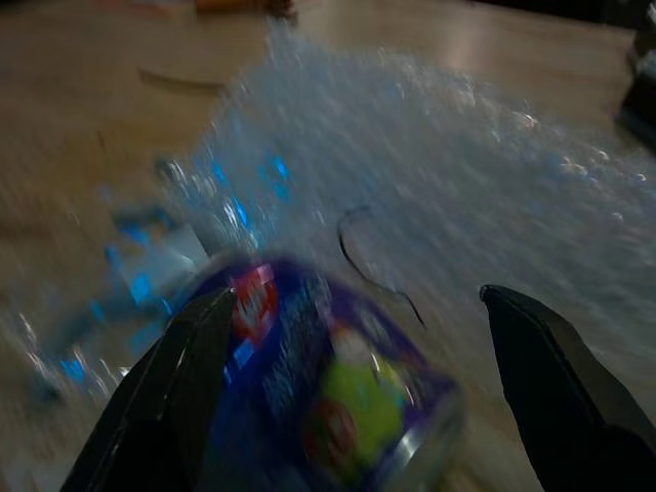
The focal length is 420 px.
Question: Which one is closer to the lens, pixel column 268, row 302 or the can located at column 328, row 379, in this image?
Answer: the can located at column 328, row 379

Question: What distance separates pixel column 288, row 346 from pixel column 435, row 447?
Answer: 52 mm

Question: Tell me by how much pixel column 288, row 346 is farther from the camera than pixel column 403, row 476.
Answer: 24 mm

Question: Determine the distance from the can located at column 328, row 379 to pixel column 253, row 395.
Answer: 23 mm

